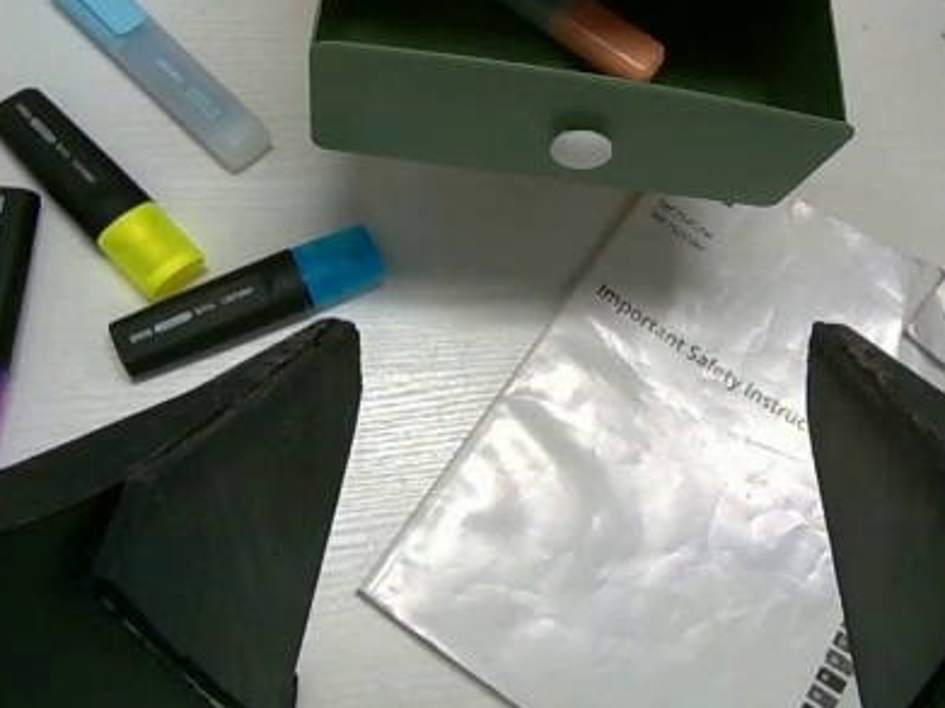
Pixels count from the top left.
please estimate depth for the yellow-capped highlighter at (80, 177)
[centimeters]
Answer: Approximately 37 centimeters
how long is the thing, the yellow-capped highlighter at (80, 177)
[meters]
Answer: Approximately 0.11 meters
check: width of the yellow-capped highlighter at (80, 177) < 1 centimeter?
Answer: No
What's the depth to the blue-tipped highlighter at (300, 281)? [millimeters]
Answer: Approximately 382 millimeters
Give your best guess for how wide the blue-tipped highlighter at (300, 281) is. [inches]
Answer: Approximately 1 inch
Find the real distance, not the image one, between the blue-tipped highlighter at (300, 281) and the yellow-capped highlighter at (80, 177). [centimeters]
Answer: Approximately 10 centimeters
